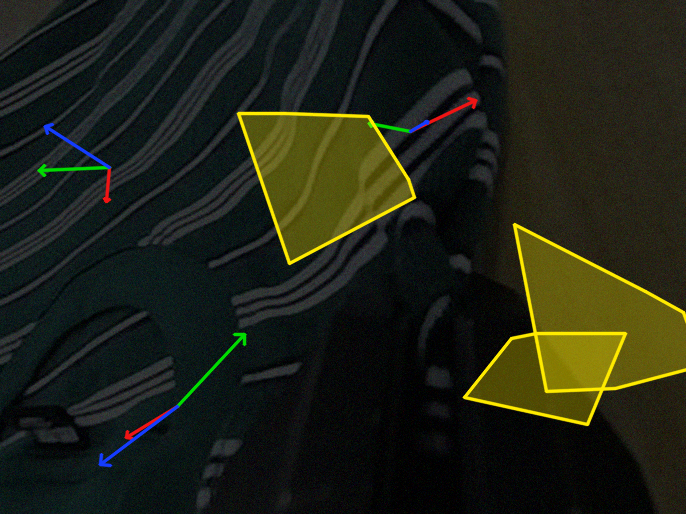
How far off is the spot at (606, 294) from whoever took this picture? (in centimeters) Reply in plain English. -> Maybe 9.7 centimeters.
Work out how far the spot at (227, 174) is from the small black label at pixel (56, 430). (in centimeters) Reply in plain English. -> I'd say 8.0 centimeters.
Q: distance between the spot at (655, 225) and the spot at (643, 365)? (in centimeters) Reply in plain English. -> It's about 2.3 centimeters.
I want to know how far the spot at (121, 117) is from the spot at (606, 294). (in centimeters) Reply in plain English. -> Best guess: 17.7 centimeters.
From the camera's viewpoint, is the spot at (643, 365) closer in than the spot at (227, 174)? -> yes
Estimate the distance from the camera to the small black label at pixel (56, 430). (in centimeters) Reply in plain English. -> Estimated at 16.8 centimeters.
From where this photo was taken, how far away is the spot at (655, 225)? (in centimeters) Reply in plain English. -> 9.4 centimeters from the camera.
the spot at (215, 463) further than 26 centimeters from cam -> no
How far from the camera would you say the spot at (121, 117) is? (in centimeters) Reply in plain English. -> I'd estimate 21.5 centimeters.
